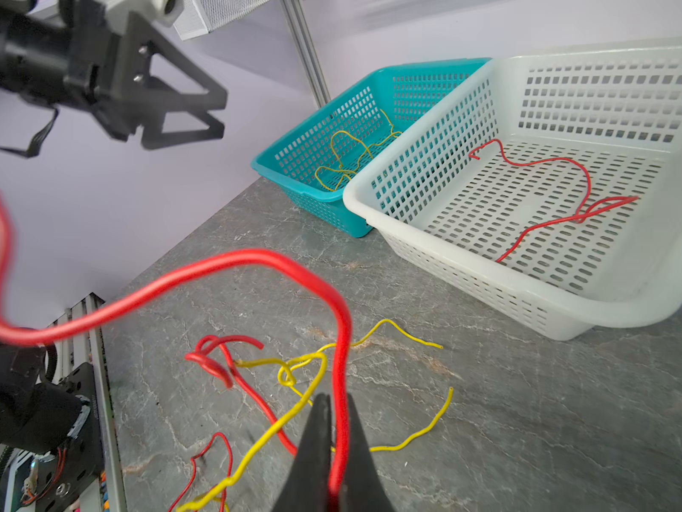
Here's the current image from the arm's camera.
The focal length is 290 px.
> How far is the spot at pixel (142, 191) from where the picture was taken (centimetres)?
58.8 centimeters
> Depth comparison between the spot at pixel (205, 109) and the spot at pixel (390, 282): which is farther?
The spot at pixel (390, 282)
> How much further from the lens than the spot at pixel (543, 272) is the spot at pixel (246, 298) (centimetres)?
13.3 centimeters
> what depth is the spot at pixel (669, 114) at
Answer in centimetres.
32.3 centimeters
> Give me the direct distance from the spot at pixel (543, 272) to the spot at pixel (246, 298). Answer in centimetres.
37.3 centimeters
